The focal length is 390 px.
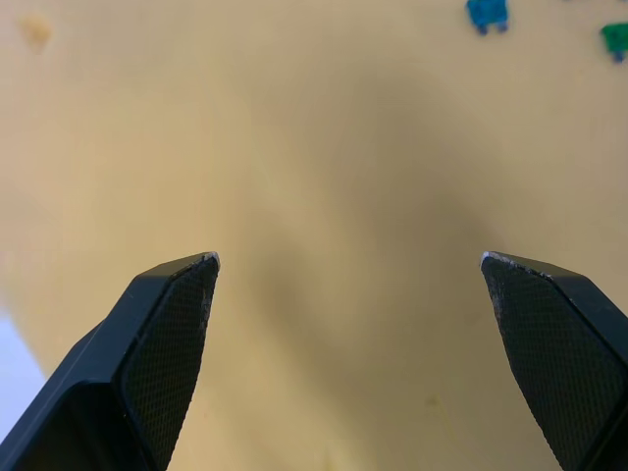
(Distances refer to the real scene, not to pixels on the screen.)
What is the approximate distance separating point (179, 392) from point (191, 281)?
0.022m

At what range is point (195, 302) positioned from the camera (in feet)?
0.279

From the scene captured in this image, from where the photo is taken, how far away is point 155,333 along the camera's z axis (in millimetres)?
65

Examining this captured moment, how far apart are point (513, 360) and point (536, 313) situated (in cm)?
1.5

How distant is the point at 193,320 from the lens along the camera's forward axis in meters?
0.083

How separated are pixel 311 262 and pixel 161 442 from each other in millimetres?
87

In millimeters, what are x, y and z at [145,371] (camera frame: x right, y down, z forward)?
(-27, 22, 62)

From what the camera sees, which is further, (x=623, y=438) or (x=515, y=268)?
(x=515, y=268)

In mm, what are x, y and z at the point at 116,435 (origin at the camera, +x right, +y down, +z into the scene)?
(-30, 31, 58)

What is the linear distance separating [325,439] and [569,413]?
0.079 m

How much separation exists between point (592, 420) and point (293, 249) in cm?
10.3

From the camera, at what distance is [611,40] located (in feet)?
0.555

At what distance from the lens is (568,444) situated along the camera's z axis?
0.067m

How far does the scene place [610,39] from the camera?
169mm

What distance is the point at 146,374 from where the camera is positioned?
6.2cm

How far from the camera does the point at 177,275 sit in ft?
0.252

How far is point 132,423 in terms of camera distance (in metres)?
0.059

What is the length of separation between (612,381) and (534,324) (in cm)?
2.1

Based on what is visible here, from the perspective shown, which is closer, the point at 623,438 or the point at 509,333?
the point at 623,438

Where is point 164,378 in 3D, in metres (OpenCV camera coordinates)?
(-0.026, 0.025, 0.068)

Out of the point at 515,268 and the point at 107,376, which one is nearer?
the point at 107,376
